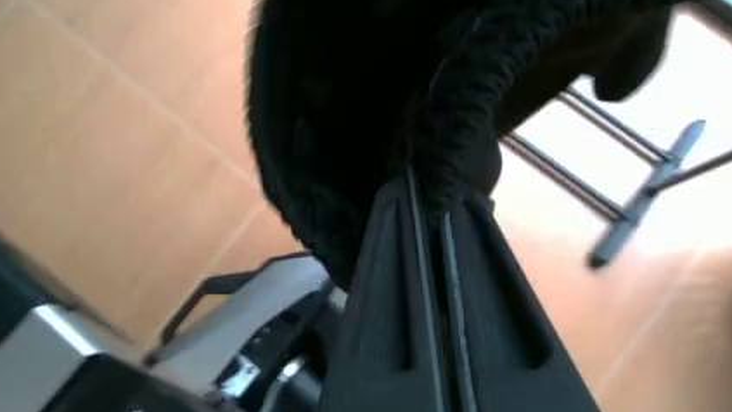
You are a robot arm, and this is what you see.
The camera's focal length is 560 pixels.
Query: For this image, determine the depth of pixel 201,63.
A: 33 centimeters B: 67 centimeters C: 281 centimeters D: 137 centimeters
Result: D
Query: Answer this for the image: pixel 276,324 closer to the camera than pixel 646,277?
A: Yes B: No
Result: A
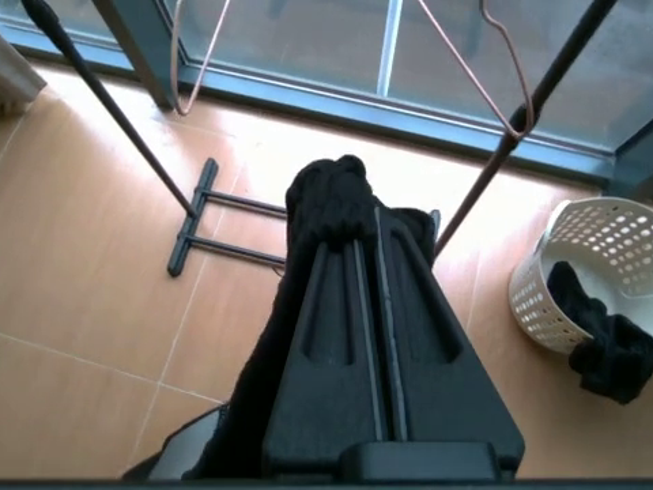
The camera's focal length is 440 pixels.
Query: For this image, determine the depth of pixel 478,316.
A: 72 centimeters B: 135 centimeters C: 38 centimeters
Result: B
Query: Answer this for the image: pixel 61,72 closer to the camera than pixel 53,253?
A: Yes B: No
Result: B
